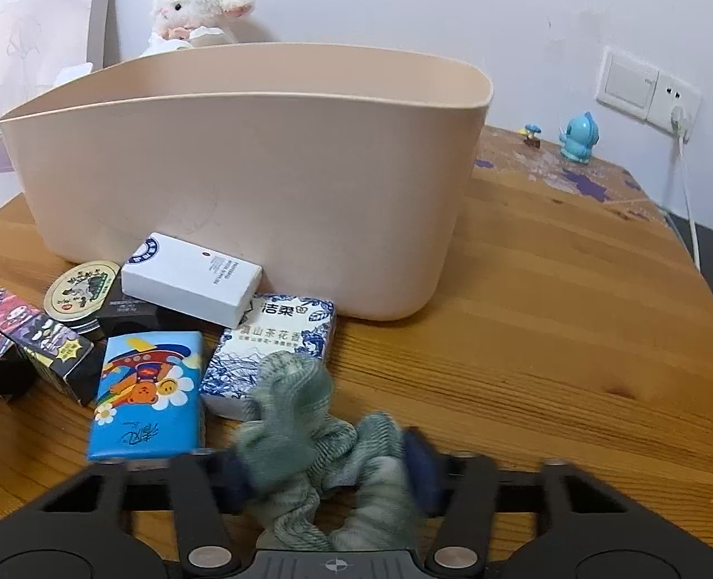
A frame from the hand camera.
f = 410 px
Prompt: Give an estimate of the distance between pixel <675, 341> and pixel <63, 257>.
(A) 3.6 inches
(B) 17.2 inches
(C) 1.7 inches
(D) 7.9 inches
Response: B

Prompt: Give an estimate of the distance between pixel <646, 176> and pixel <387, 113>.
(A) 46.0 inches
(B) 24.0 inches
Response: B

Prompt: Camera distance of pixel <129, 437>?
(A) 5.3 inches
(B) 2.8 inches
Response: A

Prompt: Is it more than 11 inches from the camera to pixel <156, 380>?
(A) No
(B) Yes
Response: A

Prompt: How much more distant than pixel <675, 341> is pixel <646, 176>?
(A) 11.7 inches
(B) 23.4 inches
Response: A

